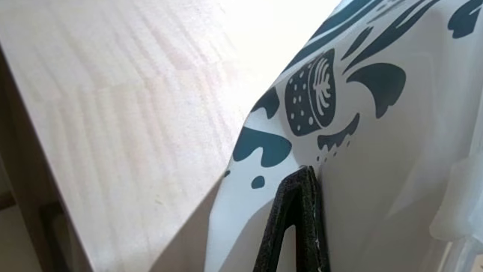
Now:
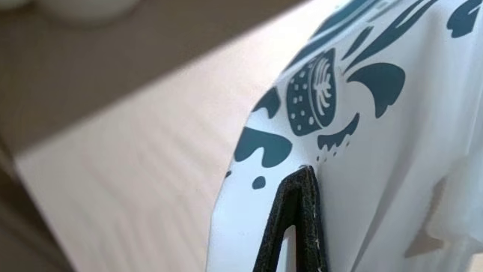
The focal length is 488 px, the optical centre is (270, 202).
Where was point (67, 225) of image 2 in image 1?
[29, 74]
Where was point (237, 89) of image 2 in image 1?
[222, 7]
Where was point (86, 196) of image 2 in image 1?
[54, 54]
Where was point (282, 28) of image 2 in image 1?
out of view
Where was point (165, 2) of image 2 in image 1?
out of view
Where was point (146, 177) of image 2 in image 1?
[118, 56]
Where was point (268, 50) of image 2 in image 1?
out of view
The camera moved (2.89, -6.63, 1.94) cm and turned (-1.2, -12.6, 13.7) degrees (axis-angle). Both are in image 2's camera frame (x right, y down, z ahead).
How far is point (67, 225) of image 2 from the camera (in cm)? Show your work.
Match in image 1: (29, 74)
Lens distortion: small
Corrected for the turn = (29, 74) rotated by (1.2, 12.6, -13.7) degrees = (128, 118)
Disparity in y = 118 - 225 = -107 px
Pixels from centre = 118 - 202 = -84 px
Depth = (focal length * move down - pixels from centre * move ahead) / disparity = (488 * (-6.63) - (-84) * 1.94) / (-107) = (-3235.44 - (-162.96)) / (-107) = -3072.48 / (-107) = 28.7 cm
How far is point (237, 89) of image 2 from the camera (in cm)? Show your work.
Match in image 1: (222, 7)
Lens distortion: small
Corrected for the turn = (222, 7) rotated by (1.2, 12.6, -13.7) degrees = (282, 1)
Disparity in y = 1 - 89 = -88 px
Pixels from centre = 1 - 202 = -201 px
Depth = (focal length * move down - pixels from centre * move ahead) / disparity = (488 * (-6.63) - (-201) * 1.94) / (-88) = (-3235.44 - (-389.94)) / (-88) = -2845.5 / (-88) = 32.3 cm
